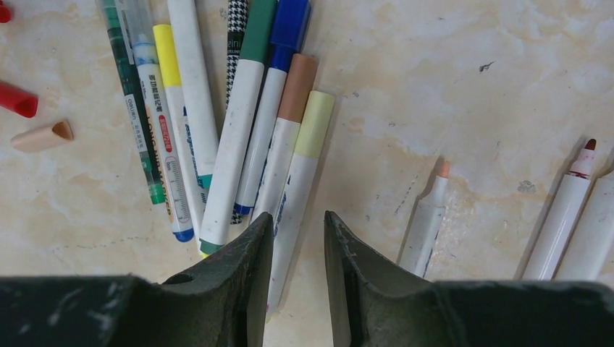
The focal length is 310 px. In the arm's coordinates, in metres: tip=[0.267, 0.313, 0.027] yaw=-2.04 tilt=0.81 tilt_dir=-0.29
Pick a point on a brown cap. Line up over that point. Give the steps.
Brown cap: pixel (303, 66)
Going straight down, the gripper lands at: (302, 214)
Error right in the image ≈ 0.002 m
Error up in the image ≈ 0.071 m
Image right, in the arm's axes = (cos(yaw), sin(yaw)) = (cos(-2.04), sin(-2.04)) = (-0.452, -0.892)
Image up, in the arm's axes = (-sin(yaw), cos(yaw)) = (0.892, -0.452)
Move = error right · image right + error up · image up = 0.002 · (-0.452, -0.892) + 0.071 · (0.892, -0.452) = (0.062, -0.034) m
New position = tip + move = (0.267, 0.313) + (0.062, -0.034) = (0.329, 0.279) m
Length of the move = √(0.062² + (-0.034)²) = 0.071 m
Lined up already (within 0.02 m)? 0.071 ≥ 0.02, so no
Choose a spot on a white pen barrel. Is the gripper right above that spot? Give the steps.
White pen barrel: pixel (563, 211)
Going straight down, the gripper lands at: (302, 214)
Error right in the image ≈ 0.117 m
Error up in the image ≈ 0.006 m
Image right, in the arm's axes = (cos(yaw), sin(yaw)) = (cos(-2.04), sin(-2.04)) = (-0.452, -0.892)
Image up, in the arm's axes = (-sin(yaw), cos(yaw)) = (0.892, -0.452)
Move = error right · image right + error up · image up = 0.117 · (-0.452, -0.892) + 0.006 · (0.892, -0.452) = (-0.048, -0.107) m
New position = tip + move = (0.267, 0.313) + (-0.048, -0.107) = (0.219, 0.206) m
Length of the move = √((-0.048)² + (-0.107)²) = 0.117 m
Lined up (within 0.02 m)? 0.117 ≥ 0.02, so no
